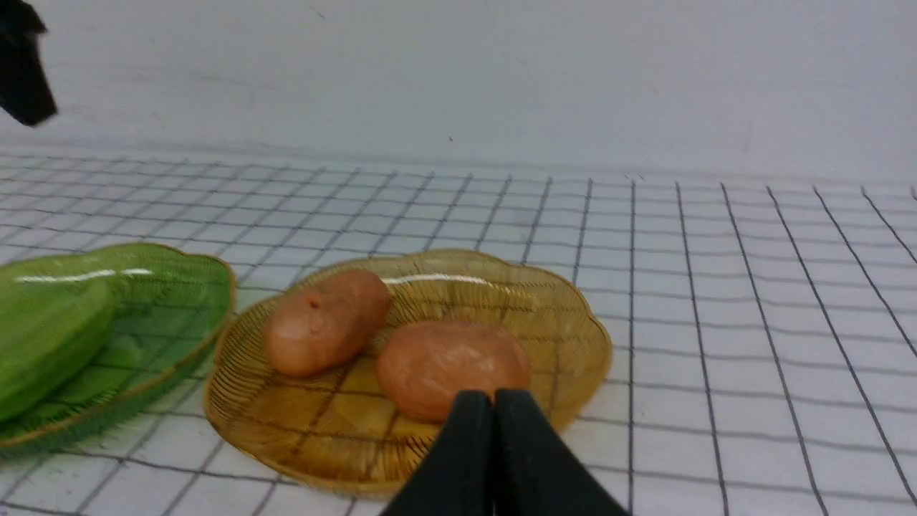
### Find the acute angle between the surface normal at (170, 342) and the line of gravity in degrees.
6

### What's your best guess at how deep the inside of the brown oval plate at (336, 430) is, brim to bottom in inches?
1.4

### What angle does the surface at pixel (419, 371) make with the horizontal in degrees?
48

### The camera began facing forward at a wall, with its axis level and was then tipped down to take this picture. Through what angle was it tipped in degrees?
28

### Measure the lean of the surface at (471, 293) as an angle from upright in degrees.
28

